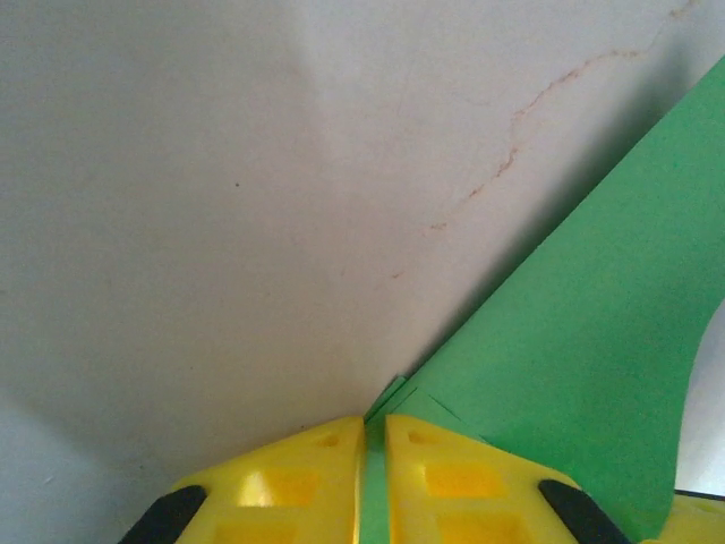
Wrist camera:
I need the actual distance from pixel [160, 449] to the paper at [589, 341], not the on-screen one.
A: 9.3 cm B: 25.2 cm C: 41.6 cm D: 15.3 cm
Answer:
A
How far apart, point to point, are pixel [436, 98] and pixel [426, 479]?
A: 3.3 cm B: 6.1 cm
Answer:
B
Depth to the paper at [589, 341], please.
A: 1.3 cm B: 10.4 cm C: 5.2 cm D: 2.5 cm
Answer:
B
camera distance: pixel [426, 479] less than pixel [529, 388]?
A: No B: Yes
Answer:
B
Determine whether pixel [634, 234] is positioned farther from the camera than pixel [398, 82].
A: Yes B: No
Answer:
A
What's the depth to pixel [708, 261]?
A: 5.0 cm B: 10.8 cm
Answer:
B
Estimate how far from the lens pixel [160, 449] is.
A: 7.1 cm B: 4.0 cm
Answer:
A
